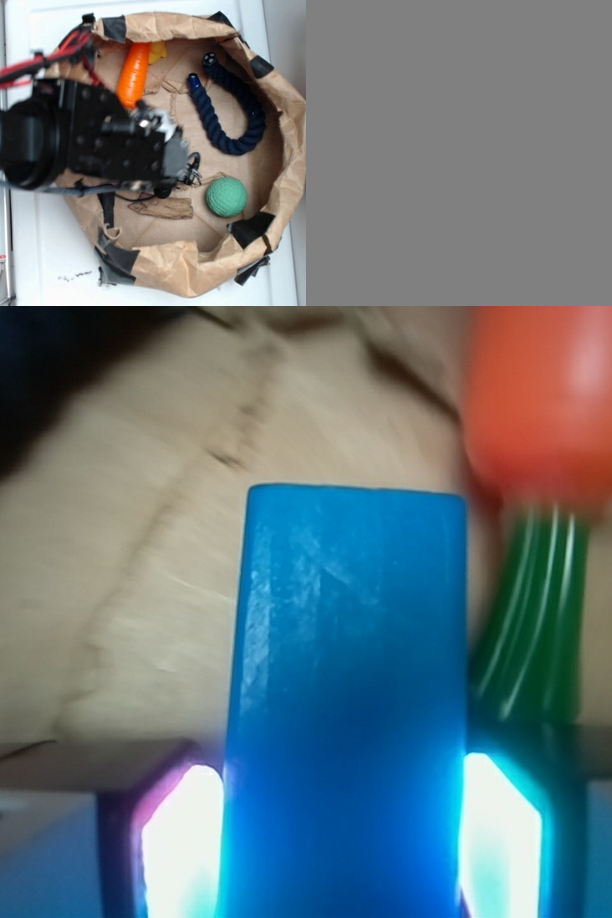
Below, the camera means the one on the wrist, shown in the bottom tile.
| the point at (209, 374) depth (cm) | 8.4 |
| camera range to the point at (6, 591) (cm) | 8.1 |
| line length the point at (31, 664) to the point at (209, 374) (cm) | 6.7 |
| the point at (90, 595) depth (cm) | 8.1 |
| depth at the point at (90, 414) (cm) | 8.2 |
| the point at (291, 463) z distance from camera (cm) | 8.3 |
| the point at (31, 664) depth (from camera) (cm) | 8.0 |
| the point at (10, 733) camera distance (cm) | 7.8 |
